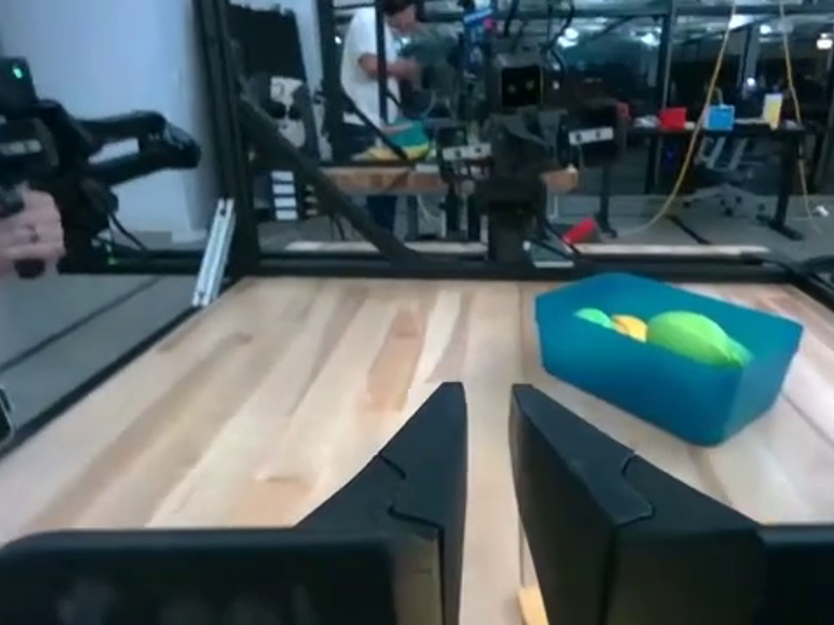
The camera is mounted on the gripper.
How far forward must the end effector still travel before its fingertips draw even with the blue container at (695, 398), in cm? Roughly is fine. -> That'd be 25 centimetres.
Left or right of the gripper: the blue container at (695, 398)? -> That's right.
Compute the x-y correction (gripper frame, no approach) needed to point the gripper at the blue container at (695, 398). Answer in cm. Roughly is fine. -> It's 16 centimetres right and 14 centimetres down.
